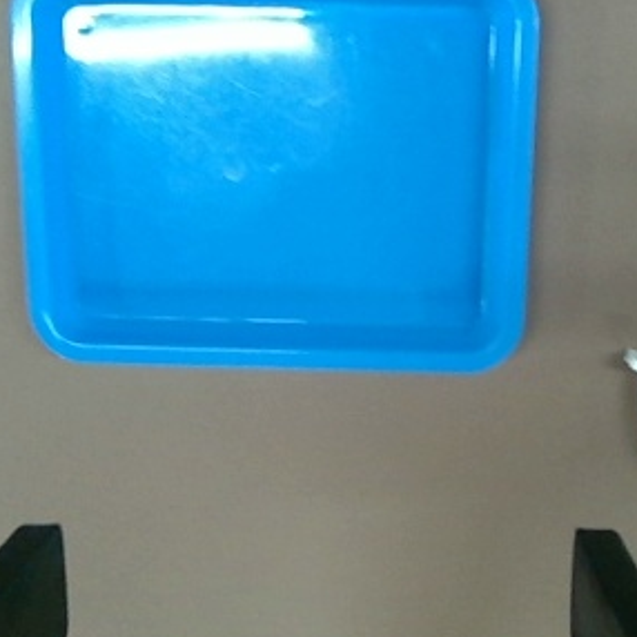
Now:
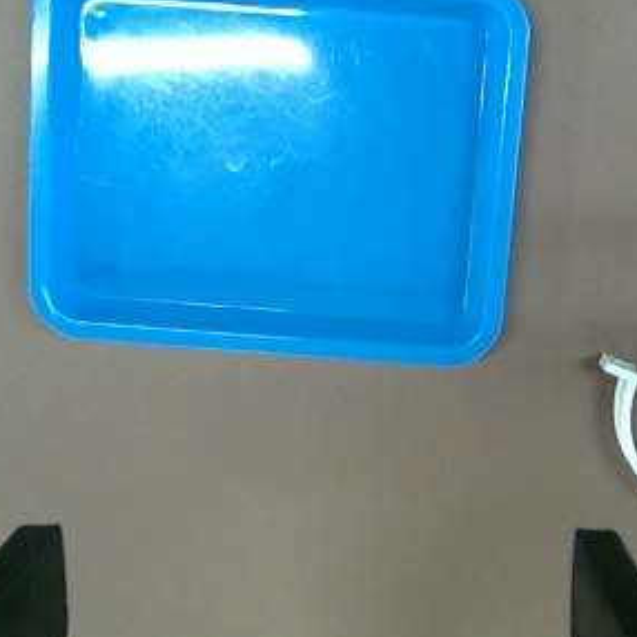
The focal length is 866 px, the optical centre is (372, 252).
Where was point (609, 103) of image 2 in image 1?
[626, 87]
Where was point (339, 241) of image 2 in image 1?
[348, 247]
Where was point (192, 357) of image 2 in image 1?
[202, 373]
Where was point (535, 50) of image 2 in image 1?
[545, 35]
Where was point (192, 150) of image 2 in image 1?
[189, 159]
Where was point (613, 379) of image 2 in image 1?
out of view
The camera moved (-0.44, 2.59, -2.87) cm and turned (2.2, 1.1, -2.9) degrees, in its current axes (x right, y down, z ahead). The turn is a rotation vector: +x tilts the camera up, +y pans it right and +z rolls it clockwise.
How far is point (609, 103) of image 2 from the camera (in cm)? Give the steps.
In image 1: (626, 87)
Lens distortion: small
Corrected for the turn = (626, 87) rotated by (-2.2, -1.1, 2.9) degrees = (614, 134)
Parallax in y = 134 − 103 = 31 px
Pixels from centre = 134 − 252 = -118 px
Depth = (focal length × move down − pixels from centre × move ahead) ÷ parallax = (866 × 2.59 − (-118) × (-2.87)) ÷ 31 = (2242.94 − 338.66) ÷ 31 = 1904.28 ÷ 31 = 61.4 cm
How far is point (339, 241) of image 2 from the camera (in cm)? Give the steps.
In image 1: (348, 247)
Lens distortion: small
Corrected for the turn = (348, 247) rotated by (-2.2, -1.1, 2.9) degrees = (331, 279)
Parallax in y = 279 − 241 = 38 px
Pixels from centre = 279 − 252 = 27 px
Depth = (focal length × move down − pixels from centre × move ahead) ÷ parallax = (866 × 2.59 − 27 × (-2.87)) ÷ 38 = (2242.94 − (-77.49)) ÷ 38 = 2320.43 ÷ 38 = 61.1 cm
